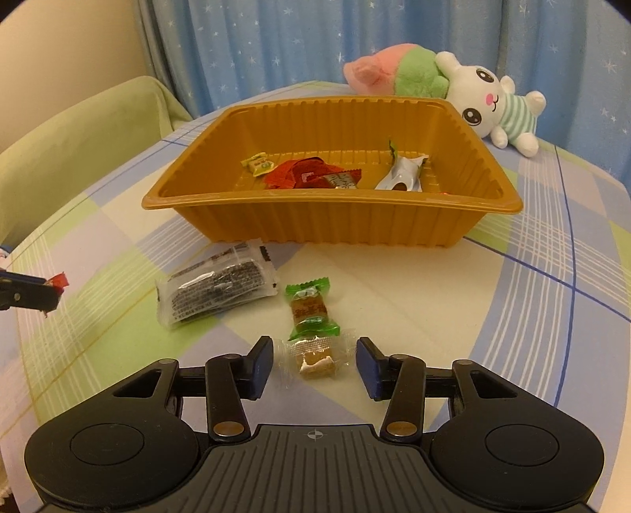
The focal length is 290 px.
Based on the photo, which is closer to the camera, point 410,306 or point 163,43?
point 410,306

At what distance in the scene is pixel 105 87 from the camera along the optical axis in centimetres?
94.9

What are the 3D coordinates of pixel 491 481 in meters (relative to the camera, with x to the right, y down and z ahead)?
(0.032, 0.038, 0.036)

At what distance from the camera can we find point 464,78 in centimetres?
31.8

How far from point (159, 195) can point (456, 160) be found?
0.26m

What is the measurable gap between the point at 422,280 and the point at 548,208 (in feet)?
0.68

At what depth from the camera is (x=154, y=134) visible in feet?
3.57

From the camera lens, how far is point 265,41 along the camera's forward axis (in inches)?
27.99

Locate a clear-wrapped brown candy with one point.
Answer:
(316, 357)

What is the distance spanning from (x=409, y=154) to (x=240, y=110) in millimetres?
211

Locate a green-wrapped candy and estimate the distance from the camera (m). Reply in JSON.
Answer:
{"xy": [310, 310], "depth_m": 0.178}

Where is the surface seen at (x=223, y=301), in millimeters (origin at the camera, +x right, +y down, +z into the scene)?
(-60, 19, 188)

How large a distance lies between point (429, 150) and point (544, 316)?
0.741 feet

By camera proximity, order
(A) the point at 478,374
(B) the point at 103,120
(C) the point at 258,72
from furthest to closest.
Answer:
(B) the point at 103,120, (C) the point at 258,72, (A) the point at 478,374

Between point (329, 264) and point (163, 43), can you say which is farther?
point (163, 43)

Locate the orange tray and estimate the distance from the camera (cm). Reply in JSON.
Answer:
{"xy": [331, 225], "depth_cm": 21.0}

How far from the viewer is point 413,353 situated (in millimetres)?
166

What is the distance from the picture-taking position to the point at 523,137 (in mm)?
324

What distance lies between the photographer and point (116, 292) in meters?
0.22

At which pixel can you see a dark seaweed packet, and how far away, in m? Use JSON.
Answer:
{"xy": [217, 290], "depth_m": 0.187}

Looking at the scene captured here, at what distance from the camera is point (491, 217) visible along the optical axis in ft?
0.80
